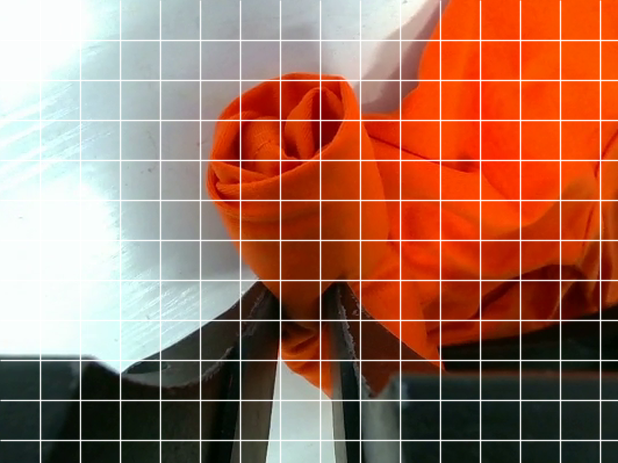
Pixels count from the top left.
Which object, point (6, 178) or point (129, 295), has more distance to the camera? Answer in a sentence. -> Of point (6, 178) and point (129, 295), the more remote from the camera is point (129, 295).
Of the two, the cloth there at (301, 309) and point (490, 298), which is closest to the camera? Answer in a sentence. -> Between point (490, 298) and the cloth there at (301, 309), the nearer to the camera turns out to be the cloth there at (301, 309).
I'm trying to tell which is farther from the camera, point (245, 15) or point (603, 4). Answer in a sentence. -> Of point (245, 15) and point (603, 4), the camera is farther from point (603, 4).
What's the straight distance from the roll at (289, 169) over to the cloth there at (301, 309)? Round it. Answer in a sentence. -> From the roll at (289, 169) to the cloth there at (301, 309) it is 4 centimetres.
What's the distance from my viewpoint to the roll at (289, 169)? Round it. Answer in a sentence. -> From the viewpoint of this photo, the roll at (289, 169) is 12 centimetres away.
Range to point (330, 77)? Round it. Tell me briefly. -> The distance from the camera to point (330, 77) is 12 centimetres.
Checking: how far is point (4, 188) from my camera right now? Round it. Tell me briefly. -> The camera sees point (4, 188) at a depth of 12 centimetres.
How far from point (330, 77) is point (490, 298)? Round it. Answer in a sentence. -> A straight line from point (490, 298) to point (330, 77) would be 12 centimetres long.
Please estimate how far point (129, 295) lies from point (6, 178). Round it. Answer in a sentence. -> The vector from point (129, 295) to point (6, 178) has a length of 5 centimetres.
